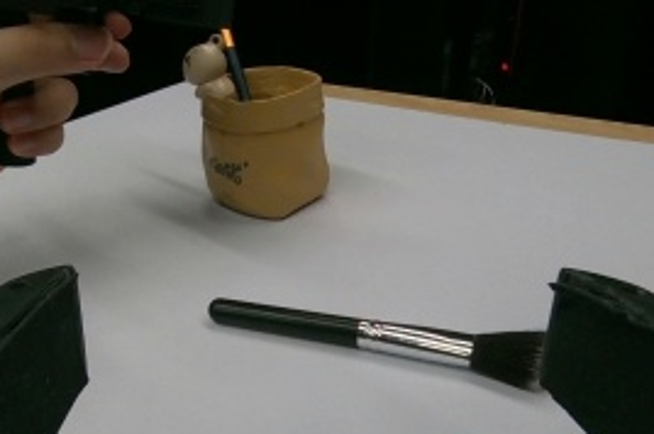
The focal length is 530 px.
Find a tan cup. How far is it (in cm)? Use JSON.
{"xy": [267, 171], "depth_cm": 31.8}
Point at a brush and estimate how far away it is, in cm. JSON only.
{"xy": [501, 354], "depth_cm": 19.7}
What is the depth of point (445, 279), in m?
0.26
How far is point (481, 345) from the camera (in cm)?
20.2
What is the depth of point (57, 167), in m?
0.46
